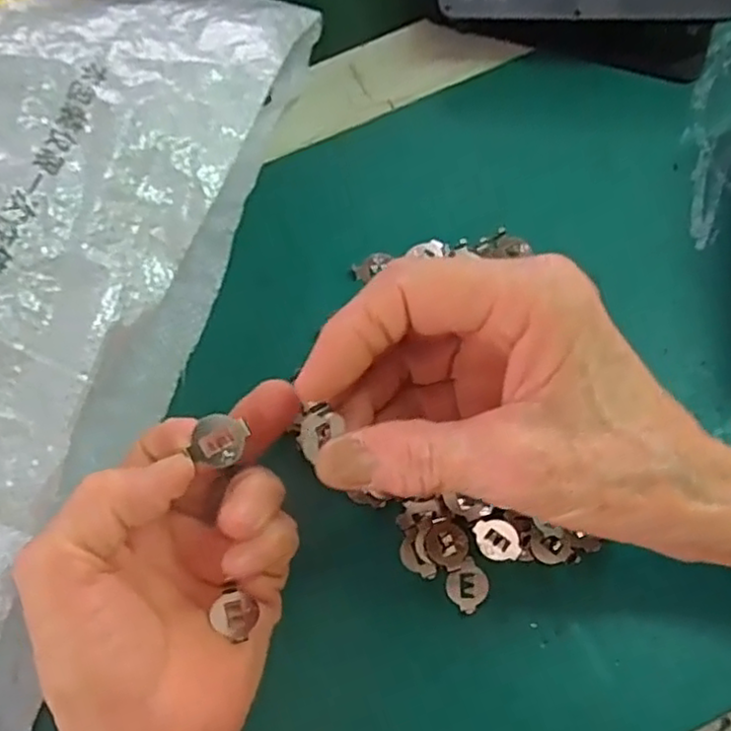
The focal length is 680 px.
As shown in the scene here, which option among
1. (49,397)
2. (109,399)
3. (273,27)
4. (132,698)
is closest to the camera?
(132,698)

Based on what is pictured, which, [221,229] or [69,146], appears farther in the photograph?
[221,229]

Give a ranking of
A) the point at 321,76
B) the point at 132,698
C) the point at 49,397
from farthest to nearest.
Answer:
1. the point at 321,76
2. the point at 49,397
3. the point at 132,698

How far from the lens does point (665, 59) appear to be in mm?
350

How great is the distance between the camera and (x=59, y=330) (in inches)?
9.41

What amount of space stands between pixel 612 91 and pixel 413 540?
0.23 m

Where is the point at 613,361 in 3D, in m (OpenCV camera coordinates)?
(0.068, 0.001, 0.188)

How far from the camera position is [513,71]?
0.35 metres

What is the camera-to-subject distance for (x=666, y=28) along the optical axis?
1.130 ft

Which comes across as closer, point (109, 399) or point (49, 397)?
point (49, 397)

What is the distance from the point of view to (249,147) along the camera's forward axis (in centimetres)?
32.2

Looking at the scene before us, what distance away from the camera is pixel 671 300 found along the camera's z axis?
309mm

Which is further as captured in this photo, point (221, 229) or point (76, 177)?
point (221, 229)

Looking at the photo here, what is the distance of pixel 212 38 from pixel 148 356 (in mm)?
122

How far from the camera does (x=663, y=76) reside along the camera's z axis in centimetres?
35.4

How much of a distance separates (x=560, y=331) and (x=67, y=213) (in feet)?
0.55

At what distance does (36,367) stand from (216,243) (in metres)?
0.10

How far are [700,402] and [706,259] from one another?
66 millimetres

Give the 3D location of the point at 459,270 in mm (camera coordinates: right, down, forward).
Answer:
(25, -23, 191)

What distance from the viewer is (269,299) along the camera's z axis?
1.051 ft

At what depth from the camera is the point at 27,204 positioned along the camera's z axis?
24.1 cm

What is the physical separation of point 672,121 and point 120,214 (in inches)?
9.94

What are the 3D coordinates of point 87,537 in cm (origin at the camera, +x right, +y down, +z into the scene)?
(-8.2, 5.2, 19.6)
